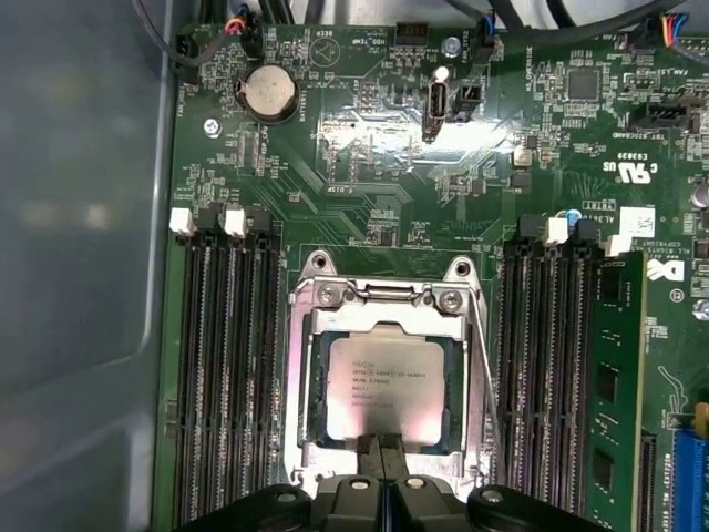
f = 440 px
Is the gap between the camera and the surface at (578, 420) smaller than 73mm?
Nope

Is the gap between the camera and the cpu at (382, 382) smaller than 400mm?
Yep

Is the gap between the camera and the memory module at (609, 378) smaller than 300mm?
Yep

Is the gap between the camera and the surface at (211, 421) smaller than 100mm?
Nope

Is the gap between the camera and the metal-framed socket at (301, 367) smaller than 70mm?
Nope

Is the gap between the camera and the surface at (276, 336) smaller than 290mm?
Yep

